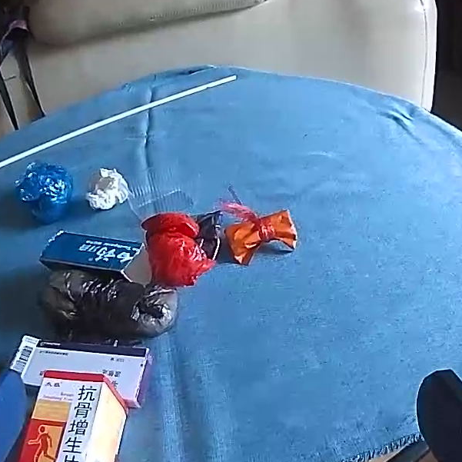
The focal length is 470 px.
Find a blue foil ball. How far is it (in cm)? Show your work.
Pixel: (45, 189)
Endpoints: (26, 207), (68, 170)
Size in the image = sqrt((68 - 26)^2 + (207 - 170)^2) = 56 px
Real size: about 6.8 cm
Distance = focal length * real size / size in the image = 470 * 6.8 / 56 = 57.1 cm
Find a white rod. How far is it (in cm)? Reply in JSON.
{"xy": [94, 127], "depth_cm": 80.2}
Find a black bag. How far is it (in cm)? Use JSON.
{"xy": [105, 299], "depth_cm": 37.9}
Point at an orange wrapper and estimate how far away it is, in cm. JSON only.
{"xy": [261, 237], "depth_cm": 45.9}
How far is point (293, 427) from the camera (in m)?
0.31
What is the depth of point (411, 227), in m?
0.47
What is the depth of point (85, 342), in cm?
38.3
